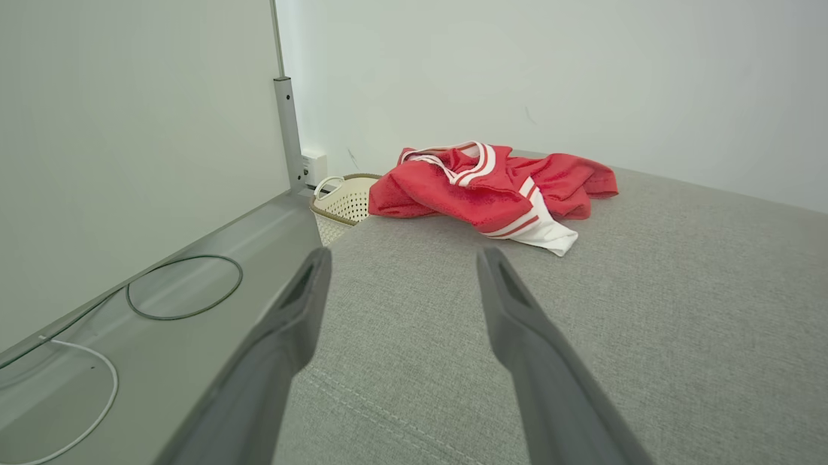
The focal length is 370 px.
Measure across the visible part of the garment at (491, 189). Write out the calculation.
Actual size ~ 19.1 cm
Opposite edges: (394, 168), (590, 211)
Size in pixels = sqrt((590 - 394)**2 + (211 - 168)**2) = 201 px
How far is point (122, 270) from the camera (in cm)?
69.0
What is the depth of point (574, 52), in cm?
61.4
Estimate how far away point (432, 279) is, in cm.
29.7
